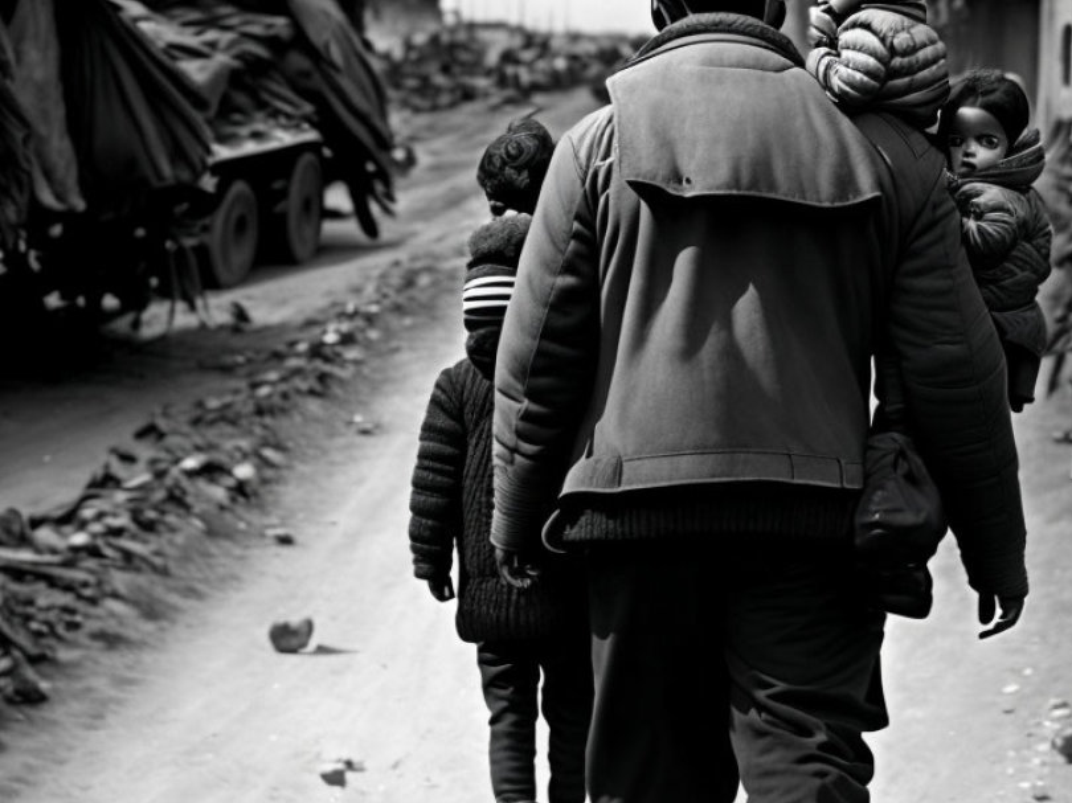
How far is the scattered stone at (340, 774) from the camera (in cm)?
543.8
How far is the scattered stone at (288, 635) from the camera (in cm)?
666.4
